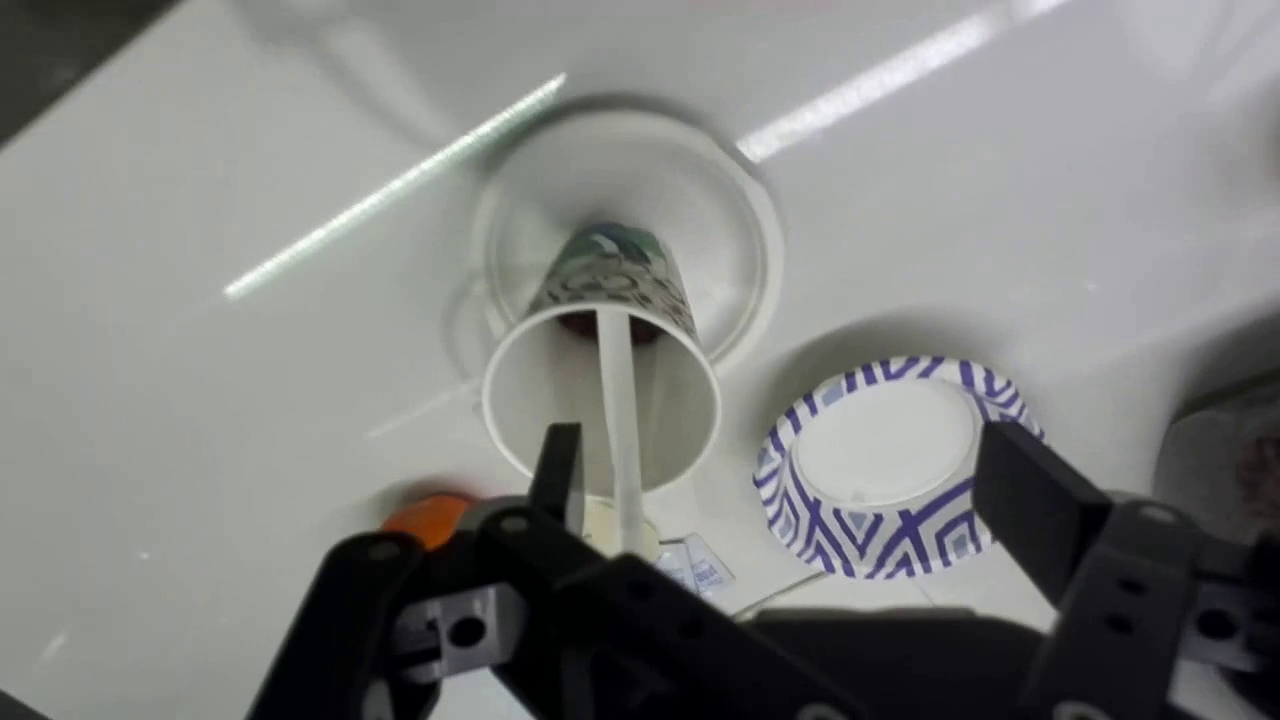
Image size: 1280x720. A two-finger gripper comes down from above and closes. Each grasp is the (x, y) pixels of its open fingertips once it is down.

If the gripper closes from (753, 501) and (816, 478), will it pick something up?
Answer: Yes

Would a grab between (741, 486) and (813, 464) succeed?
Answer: Yes

